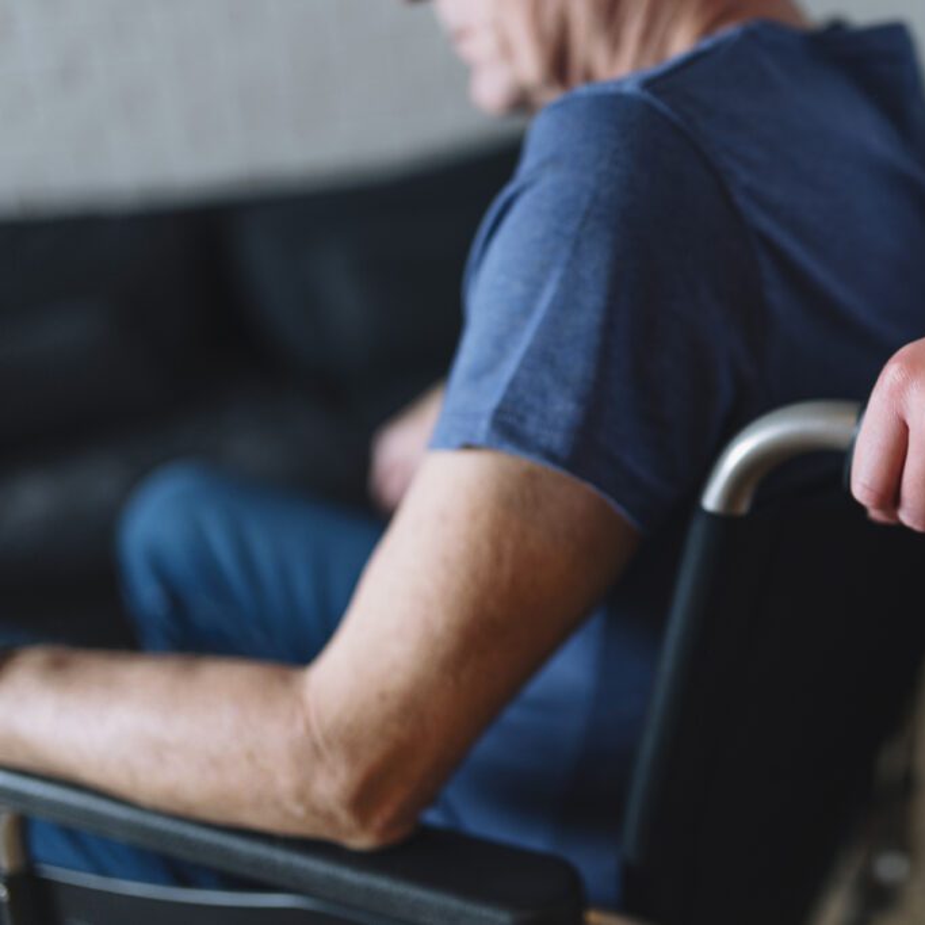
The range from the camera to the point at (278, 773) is 883 mm.
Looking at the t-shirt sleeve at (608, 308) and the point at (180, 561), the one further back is the point at (180, 561).
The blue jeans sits 1291 mm from the camera.
